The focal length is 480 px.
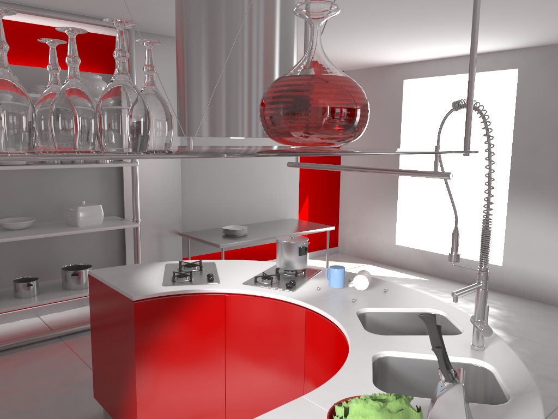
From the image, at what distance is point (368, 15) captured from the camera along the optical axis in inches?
147

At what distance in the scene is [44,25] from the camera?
13.9 ft

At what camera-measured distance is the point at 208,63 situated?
2306 mm

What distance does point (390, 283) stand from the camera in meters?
2.61

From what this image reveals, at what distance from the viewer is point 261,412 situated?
99.5 inches

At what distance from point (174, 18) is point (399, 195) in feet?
12.0

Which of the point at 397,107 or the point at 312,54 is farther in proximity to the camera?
the point at 397,107

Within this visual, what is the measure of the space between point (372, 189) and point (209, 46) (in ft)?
15.0

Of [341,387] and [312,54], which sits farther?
[341,387]

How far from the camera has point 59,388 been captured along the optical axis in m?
3.18

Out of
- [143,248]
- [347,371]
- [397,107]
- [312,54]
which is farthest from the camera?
[397,107]

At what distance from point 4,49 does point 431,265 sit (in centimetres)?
595

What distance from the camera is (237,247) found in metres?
5.52

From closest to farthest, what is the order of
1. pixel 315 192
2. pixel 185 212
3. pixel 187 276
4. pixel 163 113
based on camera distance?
pixel 163 113 → pixel 187 276 → pixel 185 212 → pixel 315 192

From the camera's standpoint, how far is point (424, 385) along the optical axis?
69.6 inches

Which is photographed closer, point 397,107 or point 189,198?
point 189,198

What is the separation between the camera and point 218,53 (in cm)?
229

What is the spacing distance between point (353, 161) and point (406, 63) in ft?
4.83

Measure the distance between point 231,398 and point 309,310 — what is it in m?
0.72

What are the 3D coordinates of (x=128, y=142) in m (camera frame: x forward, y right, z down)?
(0.53, -0.16, -0.07)

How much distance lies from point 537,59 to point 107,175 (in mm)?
4361

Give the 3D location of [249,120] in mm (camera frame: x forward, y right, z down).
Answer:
(2337, -141, -431)

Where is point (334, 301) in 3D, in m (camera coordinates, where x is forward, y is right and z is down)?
(2.32, 0.27, 0.44)
